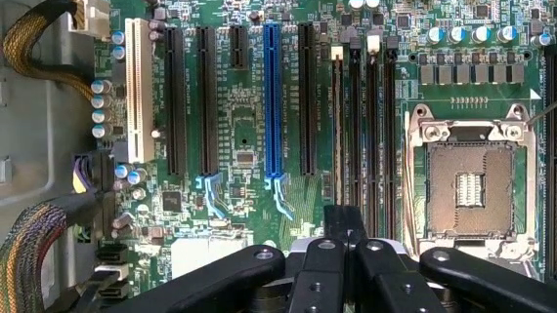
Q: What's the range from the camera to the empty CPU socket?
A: about 22.8 cm
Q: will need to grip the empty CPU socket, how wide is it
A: about 4.8 cm
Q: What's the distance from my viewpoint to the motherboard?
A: about 23.8 cm
